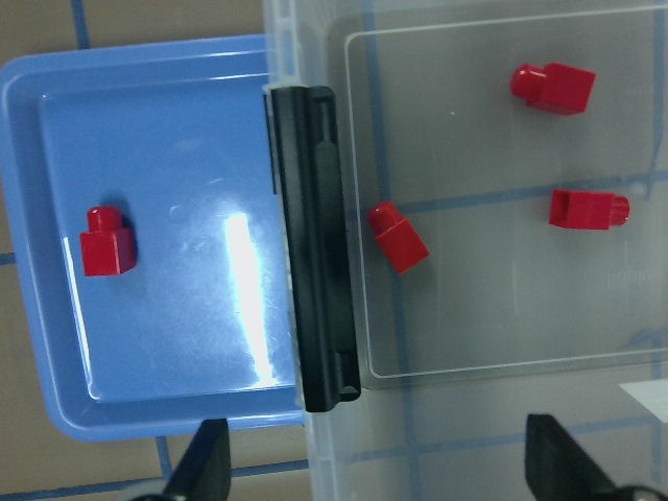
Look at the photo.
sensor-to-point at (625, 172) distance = 38.8 centimetres.
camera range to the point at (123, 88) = 39.5 centimetres.
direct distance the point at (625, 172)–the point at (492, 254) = 12.4 centimetres.
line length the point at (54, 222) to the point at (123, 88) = 12.9 centimetres.
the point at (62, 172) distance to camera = 41.1 centimetres.
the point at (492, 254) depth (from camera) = 40.1 centimetres.
